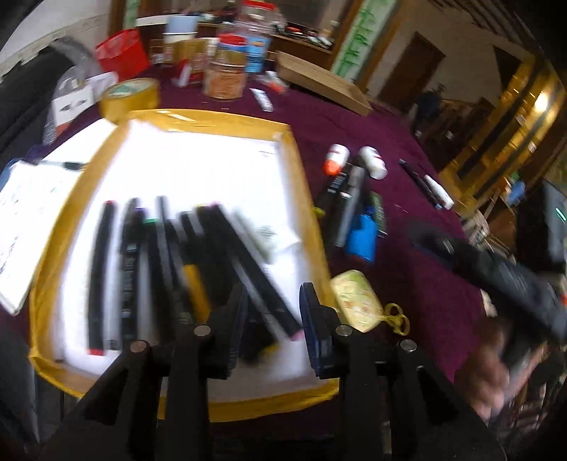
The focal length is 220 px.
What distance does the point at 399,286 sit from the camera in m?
0.248

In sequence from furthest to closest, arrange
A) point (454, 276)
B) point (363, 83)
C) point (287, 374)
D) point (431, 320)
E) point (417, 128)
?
point (417, 128)
point (363, 83)
point (454, 276)
point (431, 320)
point (287, 374)

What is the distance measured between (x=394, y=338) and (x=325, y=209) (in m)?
0.180

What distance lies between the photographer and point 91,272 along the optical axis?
0.442ft

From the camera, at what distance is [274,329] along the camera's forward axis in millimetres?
165

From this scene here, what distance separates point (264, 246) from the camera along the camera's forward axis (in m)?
0.184

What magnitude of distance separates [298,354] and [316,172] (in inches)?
9.89

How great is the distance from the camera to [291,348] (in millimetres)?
162

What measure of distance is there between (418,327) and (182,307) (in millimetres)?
279

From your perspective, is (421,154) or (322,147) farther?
(421,154)

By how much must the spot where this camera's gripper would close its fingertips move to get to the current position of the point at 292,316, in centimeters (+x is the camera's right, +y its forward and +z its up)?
(1.6, 3.8, -3.3)

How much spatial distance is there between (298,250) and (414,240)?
0.108 metres

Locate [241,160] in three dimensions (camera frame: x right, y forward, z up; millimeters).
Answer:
(-40, 268, 93)

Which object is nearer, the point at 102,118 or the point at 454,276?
the point at 102,118

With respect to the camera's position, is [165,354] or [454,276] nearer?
[165,354]

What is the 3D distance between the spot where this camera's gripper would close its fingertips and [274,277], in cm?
6.4

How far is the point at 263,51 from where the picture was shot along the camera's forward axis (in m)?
0.403

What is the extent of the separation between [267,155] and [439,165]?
9.585ft

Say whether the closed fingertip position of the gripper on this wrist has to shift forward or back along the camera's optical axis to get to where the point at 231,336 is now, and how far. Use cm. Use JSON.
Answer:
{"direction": "back", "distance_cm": 5.4}

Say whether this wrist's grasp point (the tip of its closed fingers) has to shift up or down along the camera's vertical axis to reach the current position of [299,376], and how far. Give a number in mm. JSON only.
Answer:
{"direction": "down", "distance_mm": 82}

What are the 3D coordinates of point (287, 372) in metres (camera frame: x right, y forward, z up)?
(0.012, 0.151, -0.112)

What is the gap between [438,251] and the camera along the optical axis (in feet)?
0.437

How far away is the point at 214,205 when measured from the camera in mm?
208

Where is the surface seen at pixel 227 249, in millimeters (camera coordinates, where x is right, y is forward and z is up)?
(-39, 184, -14)

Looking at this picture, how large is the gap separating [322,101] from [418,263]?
18.56 inches

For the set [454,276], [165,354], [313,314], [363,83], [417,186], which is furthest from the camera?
[363,83]

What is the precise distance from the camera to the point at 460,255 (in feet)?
0.373
